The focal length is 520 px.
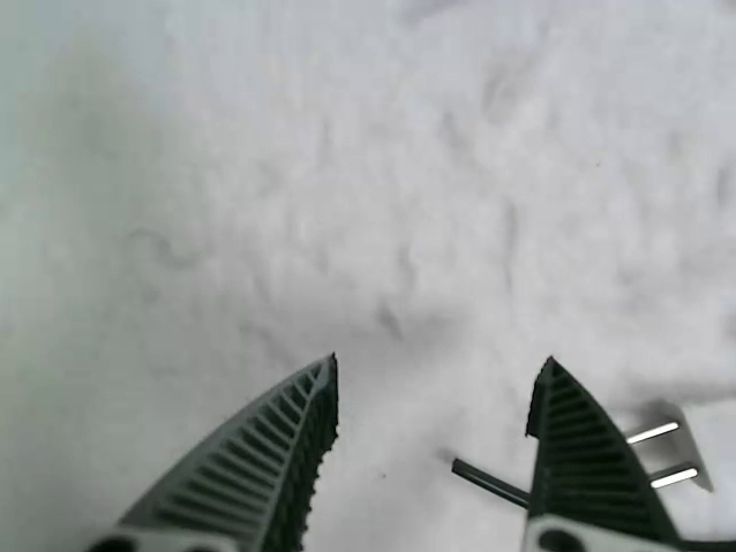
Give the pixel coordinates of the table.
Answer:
(346, 174)

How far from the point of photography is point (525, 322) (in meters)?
0.14

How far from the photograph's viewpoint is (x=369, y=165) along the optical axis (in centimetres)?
13.9

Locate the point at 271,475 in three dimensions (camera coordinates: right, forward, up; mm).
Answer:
(-16, 87, -33)

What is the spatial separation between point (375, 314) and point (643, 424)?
72 mm

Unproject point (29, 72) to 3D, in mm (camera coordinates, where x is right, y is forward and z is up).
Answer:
(-98, 150, 59)

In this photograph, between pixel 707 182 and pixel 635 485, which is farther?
pixel 707 182

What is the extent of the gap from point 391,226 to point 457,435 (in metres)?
0.06

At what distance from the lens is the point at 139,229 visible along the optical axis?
5.80 inches

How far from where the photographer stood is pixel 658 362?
0.13 metres

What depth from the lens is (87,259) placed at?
150 mm

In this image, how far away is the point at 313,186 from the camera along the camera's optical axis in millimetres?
141

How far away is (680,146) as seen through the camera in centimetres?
13.0

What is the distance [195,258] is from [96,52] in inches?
2.57

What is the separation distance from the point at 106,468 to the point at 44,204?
0.08m

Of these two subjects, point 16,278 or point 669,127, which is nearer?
point 669,127

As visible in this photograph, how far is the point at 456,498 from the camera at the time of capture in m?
0.14
